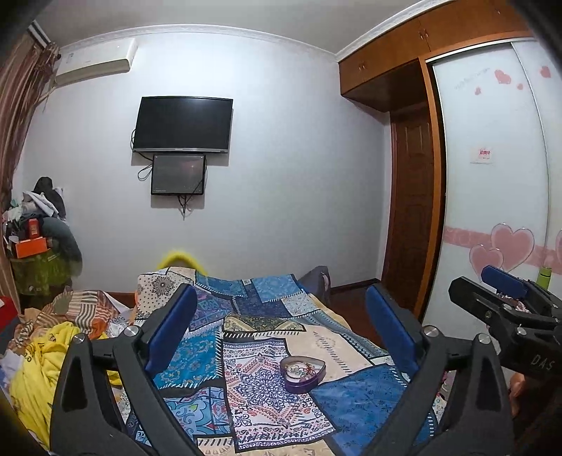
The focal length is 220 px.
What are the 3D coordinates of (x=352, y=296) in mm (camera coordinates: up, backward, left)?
(-729, -2084, -740)

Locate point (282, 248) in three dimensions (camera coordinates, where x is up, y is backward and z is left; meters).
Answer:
(-0.191, -1.829, -0.004)

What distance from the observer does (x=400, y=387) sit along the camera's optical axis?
0.985 feet

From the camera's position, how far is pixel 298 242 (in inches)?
73.93

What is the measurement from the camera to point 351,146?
1.970m

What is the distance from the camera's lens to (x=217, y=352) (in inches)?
17.36

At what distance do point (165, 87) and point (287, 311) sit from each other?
5.835ft

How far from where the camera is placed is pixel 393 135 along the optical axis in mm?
2021

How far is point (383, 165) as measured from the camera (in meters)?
2.173

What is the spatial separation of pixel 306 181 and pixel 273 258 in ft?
2.338

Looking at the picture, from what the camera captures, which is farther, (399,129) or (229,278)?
(399,129)

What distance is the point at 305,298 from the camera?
36.50 inches

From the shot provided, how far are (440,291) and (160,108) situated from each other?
7.440ft

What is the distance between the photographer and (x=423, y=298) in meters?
1.112

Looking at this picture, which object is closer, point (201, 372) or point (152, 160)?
point (201, 372)

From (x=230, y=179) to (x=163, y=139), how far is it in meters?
0.601

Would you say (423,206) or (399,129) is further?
(399,129)
